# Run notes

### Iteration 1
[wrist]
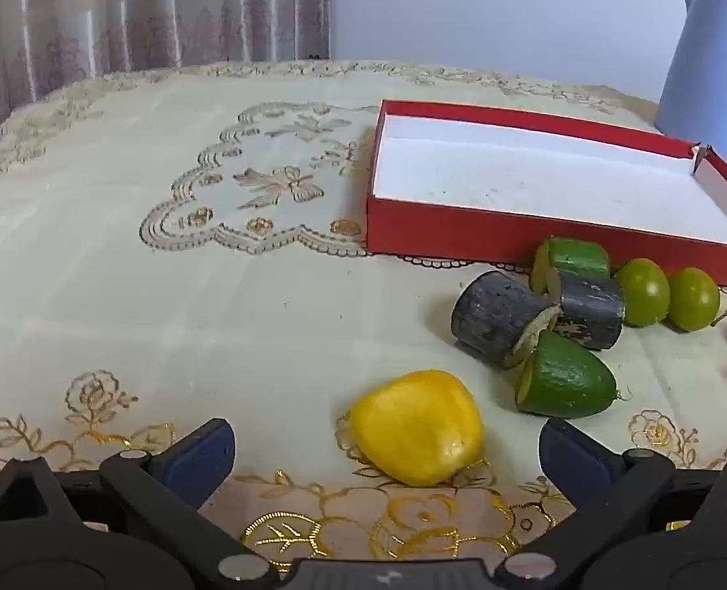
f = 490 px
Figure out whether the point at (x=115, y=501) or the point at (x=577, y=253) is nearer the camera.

The point at (x=115, y=501), it seems.

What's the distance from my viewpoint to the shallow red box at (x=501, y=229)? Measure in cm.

25.2 centimetres, roughly.


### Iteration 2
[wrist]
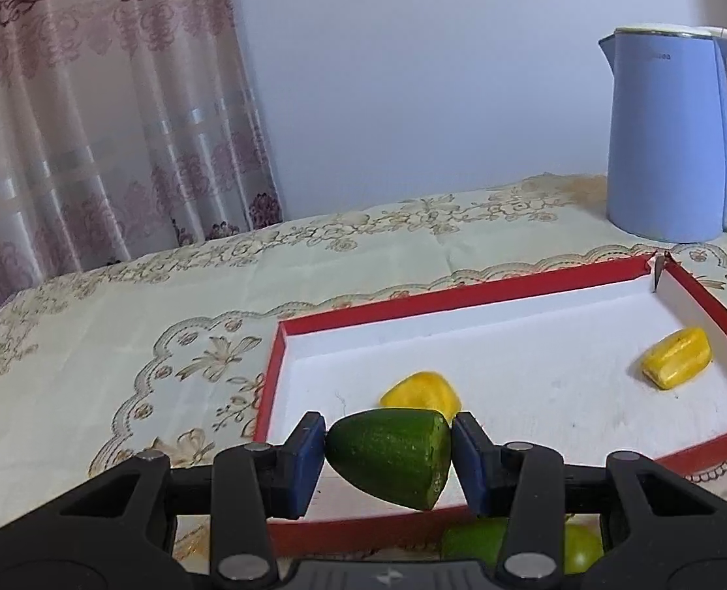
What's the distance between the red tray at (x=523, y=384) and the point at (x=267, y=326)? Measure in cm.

It's about 23.3 centimetres.

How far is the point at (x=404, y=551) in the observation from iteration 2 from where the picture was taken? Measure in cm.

Maybe 21.9 centimetres.

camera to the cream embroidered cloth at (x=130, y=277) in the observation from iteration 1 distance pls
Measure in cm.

Close to 25.5 centimetres.


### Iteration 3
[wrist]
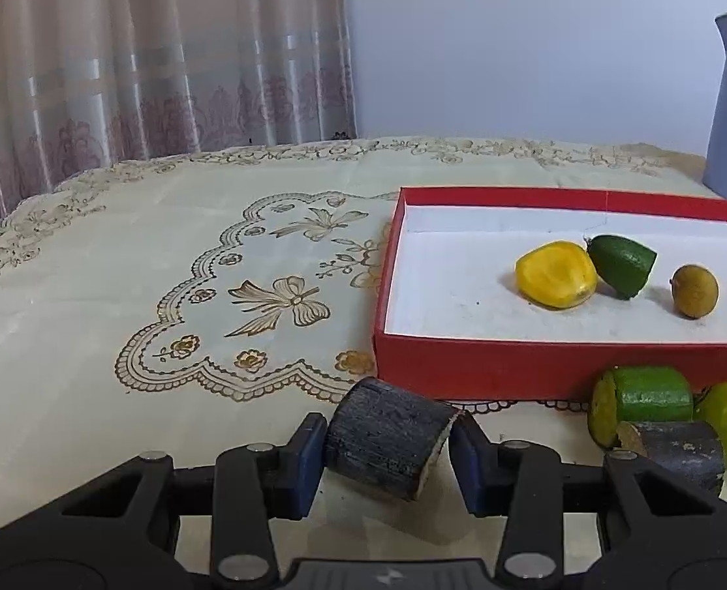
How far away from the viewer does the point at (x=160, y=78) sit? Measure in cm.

Around 88.9 centimetres.

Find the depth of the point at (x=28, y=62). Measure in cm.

It's roughly 65.8 centimetres from the lens.

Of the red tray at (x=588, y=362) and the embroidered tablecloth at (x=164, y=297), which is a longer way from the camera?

the embroidered tablecloth


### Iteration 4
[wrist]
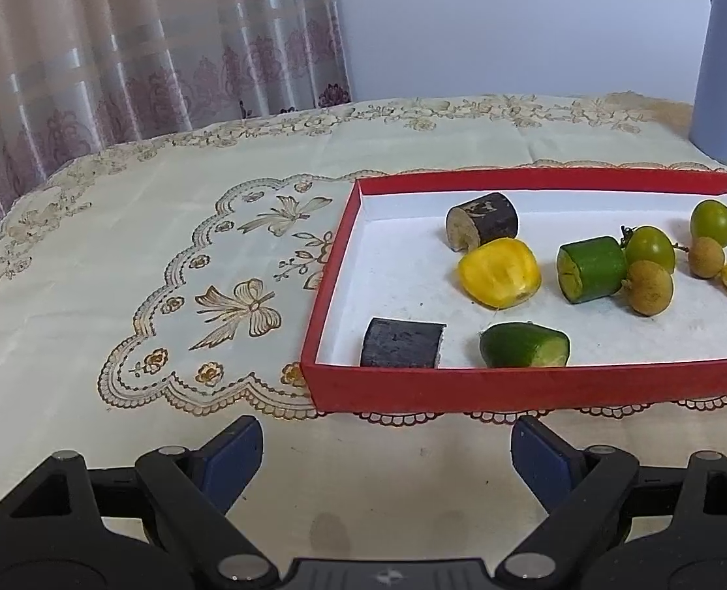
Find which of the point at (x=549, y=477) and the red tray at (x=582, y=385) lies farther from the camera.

The red tray at (x=582, y=385), I'd say.

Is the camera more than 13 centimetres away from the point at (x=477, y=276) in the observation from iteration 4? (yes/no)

Yes.

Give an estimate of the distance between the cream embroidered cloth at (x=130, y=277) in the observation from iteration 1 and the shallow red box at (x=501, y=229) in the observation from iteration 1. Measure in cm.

Roughly 20.7 centimetres.

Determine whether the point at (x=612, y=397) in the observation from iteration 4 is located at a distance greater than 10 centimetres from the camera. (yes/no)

Yes.

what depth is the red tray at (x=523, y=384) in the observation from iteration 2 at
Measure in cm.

About 30.9 centimetres.

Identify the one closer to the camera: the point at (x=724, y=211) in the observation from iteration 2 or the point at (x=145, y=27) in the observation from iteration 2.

The closer one is the point at (x=724, y=211) in the observation from iteration 2.

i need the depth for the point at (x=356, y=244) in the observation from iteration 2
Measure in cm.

Around 56.5 centimetres.

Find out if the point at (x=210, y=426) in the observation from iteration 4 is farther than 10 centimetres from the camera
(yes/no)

Yes.

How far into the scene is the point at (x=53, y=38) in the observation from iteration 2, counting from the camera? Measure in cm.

73.7 centimetres or so.

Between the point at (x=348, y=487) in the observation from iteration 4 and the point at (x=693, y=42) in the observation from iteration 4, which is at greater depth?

The point at (x=693, y=42) in the observation from iteration 4 is the farther one.

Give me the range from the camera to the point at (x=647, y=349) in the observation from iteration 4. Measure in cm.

About 22.9 centimetres from the camera.

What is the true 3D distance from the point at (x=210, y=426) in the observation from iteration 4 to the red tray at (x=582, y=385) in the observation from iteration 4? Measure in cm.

roughly 17.9 centimetres

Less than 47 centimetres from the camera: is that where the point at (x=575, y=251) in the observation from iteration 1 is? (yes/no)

Yes.

